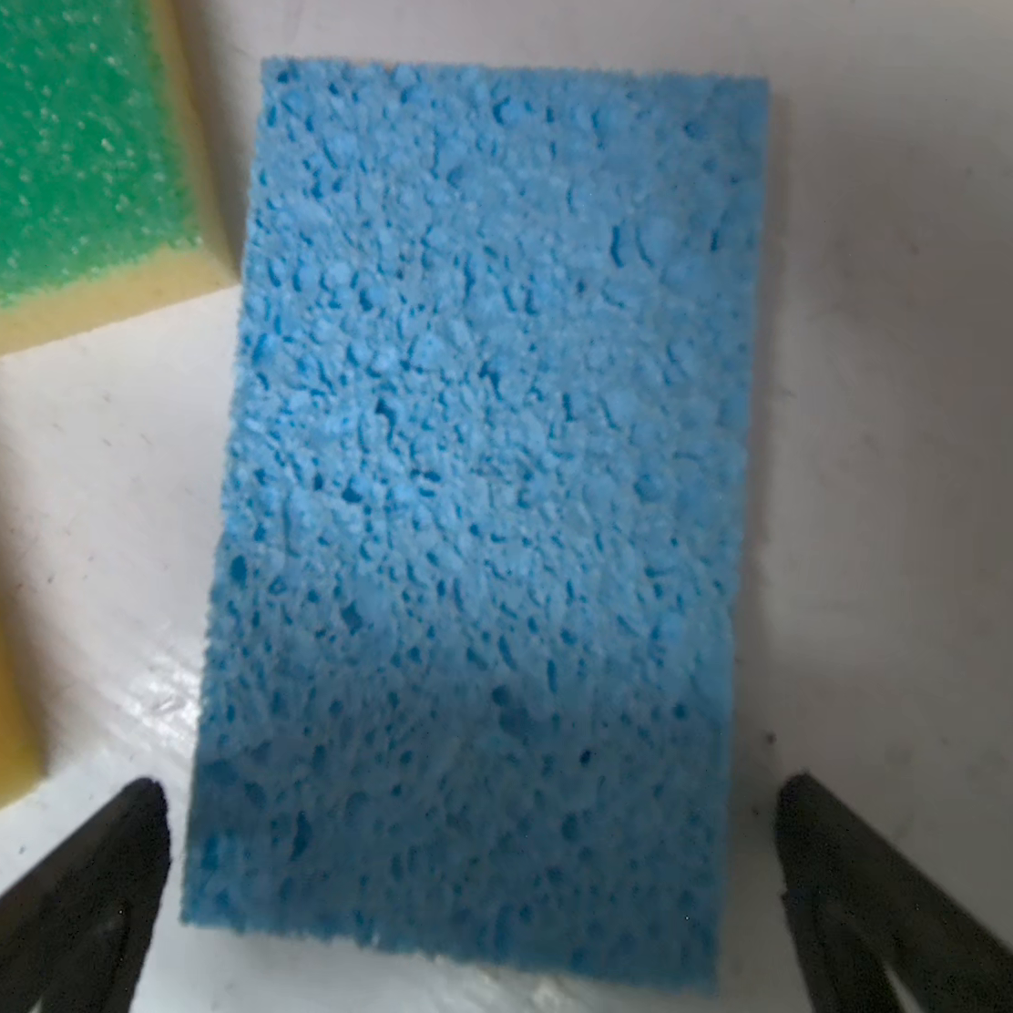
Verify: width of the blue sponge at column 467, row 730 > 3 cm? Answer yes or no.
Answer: Yes
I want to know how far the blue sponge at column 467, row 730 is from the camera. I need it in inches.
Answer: Around 3.5 in
